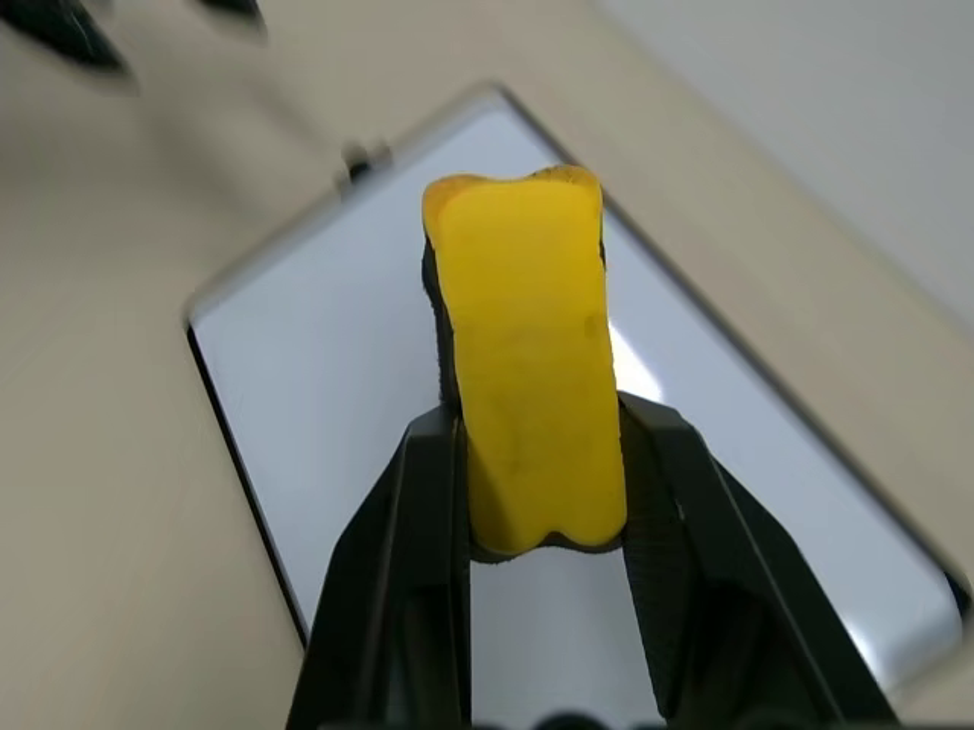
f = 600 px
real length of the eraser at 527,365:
5.3 centimeters.
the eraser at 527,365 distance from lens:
8.5 centimeters.
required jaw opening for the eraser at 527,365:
2.3 centimeters.
